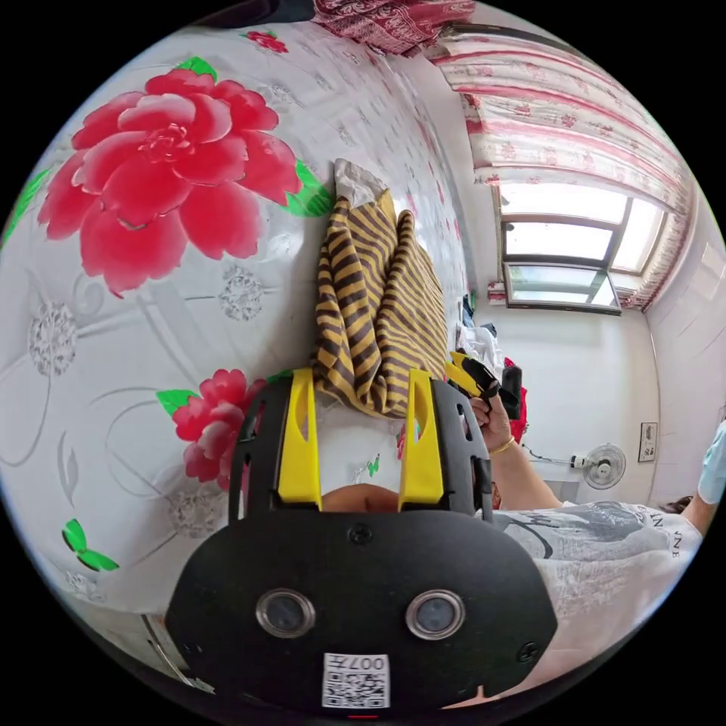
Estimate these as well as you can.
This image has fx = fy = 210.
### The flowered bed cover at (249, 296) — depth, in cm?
11.1 cm

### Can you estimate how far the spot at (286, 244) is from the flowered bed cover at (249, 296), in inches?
2.0 in

